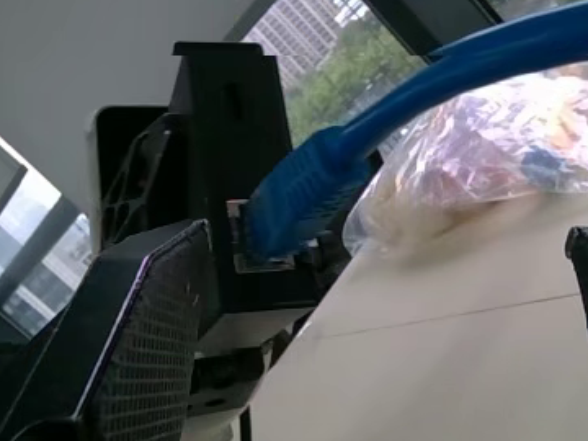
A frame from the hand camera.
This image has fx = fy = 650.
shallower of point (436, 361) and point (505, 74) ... point (505, 74)
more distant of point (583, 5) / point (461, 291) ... point (461, 291)
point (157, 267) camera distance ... 8 cm
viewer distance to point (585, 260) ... 10 cm
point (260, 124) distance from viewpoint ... 15 cm
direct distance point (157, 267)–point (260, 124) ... 7 cm
